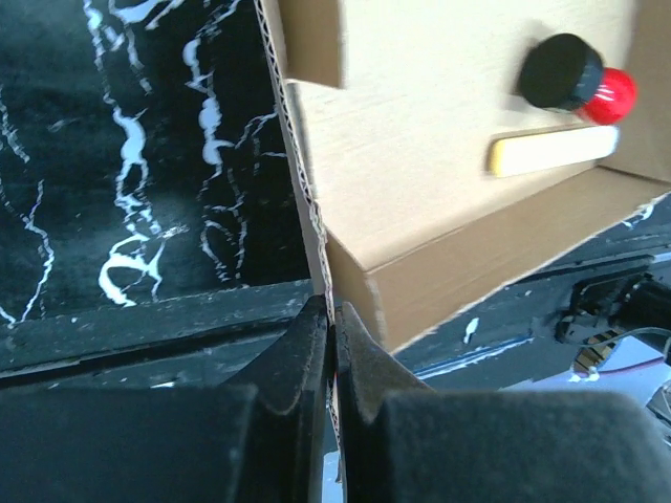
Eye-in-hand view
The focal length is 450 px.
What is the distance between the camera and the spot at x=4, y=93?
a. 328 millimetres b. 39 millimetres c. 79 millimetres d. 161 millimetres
d
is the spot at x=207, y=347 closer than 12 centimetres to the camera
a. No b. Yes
a
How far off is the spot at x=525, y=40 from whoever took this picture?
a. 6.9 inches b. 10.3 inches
b
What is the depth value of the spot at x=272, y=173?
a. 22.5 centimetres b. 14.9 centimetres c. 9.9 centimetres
a
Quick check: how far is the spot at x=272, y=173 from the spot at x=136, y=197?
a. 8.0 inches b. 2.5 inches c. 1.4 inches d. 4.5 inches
b
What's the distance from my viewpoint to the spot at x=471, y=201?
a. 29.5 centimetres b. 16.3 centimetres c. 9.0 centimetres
a
